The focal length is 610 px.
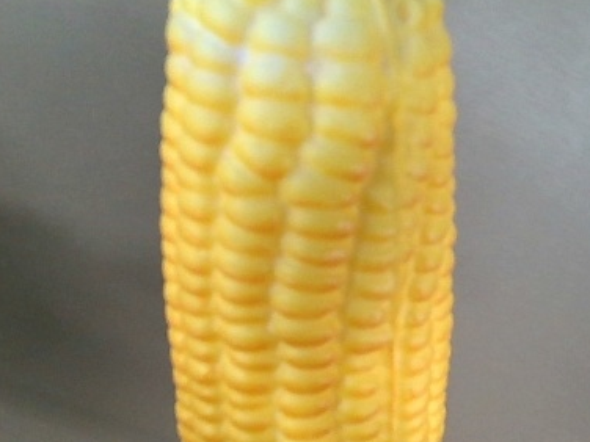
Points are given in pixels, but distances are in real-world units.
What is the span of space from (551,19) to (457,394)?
213 mm

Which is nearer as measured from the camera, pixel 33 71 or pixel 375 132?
pixel 375 132

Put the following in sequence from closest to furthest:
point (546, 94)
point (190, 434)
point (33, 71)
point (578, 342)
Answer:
point (190, 434), point (546, 94), point (578, 342), point (33, 71)

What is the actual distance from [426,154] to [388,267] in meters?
0.017

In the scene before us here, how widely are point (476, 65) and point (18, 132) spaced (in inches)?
10.04

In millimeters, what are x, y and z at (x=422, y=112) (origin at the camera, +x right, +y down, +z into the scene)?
(18, -15, 84)

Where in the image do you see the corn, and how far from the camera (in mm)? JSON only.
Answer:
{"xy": [313, 279], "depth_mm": 86}

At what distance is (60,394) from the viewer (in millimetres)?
401

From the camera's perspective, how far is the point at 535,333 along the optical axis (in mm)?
331

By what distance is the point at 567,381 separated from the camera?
334 millimetres

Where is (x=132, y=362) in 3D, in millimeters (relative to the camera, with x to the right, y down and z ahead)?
(-100, 89, 386)

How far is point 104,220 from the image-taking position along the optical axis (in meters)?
0.366

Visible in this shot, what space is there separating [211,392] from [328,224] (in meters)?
0.035

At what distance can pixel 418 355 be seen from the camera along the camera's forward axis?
9.6cm

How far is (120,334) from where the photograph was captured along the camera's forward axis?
0.383m

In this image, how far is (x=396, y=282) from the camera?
0.292ft

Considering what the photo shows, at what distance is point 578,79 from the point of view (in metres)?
0.298

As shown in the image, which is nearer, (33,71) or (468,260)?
(468,260)
